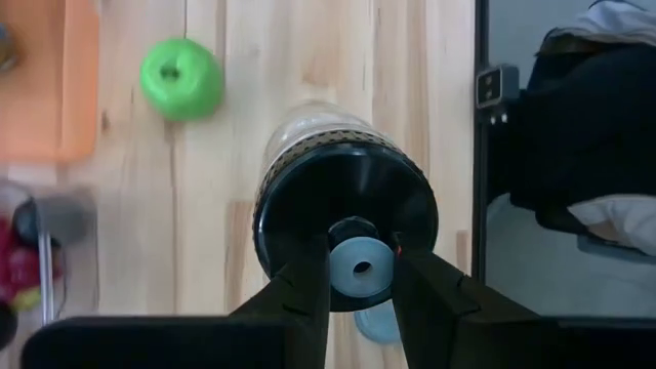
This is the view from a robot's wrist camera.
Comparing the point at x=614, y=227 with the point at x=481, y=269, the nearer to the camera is the point at x=481, y=269.
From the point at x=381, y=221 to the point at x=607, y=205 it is 82.6 cm.
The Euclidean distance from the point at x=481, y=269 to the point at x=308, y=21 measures 39.0 cm.
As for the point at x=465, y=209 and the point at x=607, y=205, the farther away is the point at x=607, y=205.
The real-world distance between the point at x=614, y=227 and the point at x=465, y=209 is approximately 53.5 cm.
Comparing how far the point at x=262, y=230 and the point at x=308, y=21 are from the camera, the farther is the point at x=308, y=21.
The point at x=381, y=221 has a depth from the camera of 11.8 cm.
